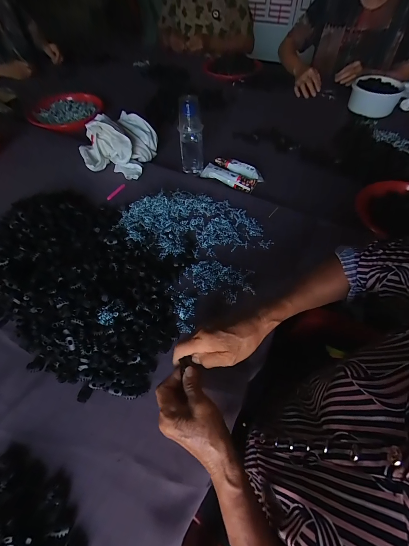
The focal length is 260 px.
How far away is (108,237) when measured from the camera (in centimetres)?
53.7

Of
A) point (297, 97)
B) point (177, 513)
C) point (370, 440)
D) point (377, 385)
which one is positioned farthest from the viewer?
point (297, 97)

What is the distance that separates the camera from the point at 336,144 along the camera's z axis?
78.0 centimetres

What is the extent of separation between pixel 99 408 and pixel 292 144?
2.779 feet

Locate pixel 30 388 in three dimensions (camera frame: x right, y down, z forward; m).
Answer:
(-0.264, 0.175, 0.395)

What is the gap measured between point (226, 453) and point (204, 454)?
0.023 m

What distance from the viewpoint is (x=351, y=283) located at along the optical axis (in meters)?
0.364

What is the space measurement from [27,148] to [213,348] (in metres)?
0.772

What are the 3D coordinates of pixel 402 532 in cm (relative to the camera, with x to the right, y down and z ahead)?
(11.6, 15.2, 15.3)

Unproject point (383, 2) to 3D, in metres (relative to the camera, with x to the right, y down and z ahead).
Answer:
(0.604, -0.911, 0.879)

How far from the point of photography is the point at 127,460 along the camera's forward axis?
0.344 meters

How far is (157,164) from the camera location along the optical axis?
0.737 metres

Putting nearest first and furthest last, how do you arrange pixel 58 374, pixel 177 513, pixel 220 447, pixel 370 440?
pixel 370 440
pixel 220 447
pixel 177 513
pixel 58 374

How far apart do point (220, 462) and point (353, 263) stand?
296 millimetres

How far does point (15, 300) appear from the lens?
454 mm

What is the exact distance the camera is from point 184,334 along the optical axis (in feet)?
1.445

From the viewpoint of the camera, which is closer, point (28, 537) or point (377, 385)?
point (377, 385)

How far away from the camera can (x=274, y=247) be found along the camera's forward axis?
1.819 feet

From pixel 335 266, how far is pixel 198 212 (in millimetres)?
347

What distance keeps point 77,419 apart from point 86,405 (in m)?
0.019

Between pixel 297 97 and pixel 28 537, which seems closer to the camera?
pixel 28 537

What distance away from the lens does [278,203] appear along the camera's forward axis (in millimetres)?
665

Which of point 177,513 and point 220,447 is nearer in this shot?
point 220,447
